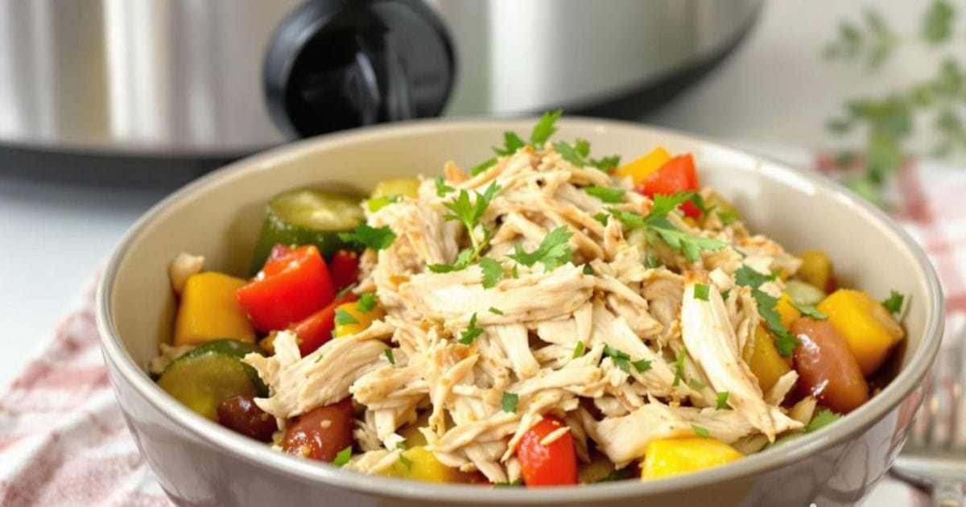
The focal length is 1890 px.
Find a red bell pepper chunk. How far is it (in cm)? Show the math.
Position in the image: (286, 290)
Edges: (248, 314), (325, 265)
Size in pixels = √((325 - 248)² + (314 - 265)²) = 91 px
Real size ≈ 2.2 cm
Depth = focal length · real size / size in pixels = 1890 · 2.2 / 91 = 45.7 cm
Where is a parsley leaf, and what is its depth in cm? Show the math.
Position in the image: (547, 250)
Edges: (513, 260), (569, 243)
Size in pixels = √((569 - 513)² + (260 - 243)²) = 59 px
Real size ≈ 1.3 cm
Depth = focal length · real size / size in pixels = 1890 · 1.3 / 59 = 41.6 cm
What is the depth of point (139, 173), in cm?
56.4
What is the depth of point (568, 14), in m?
0.56
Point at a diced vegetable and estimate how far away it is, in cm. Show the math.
Position in the image: (306, 222)
Edges: (258, 237), (361, 208)
Size in pixels = √((361 - 258)² + (237 - 208)²) = 107 px
Real size ≈ 2.7 cm
Depth = focal length · real size / size in pixels = 1890 · 2.7 / 107 = 47.7 cm
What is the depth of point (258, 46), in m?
0.54
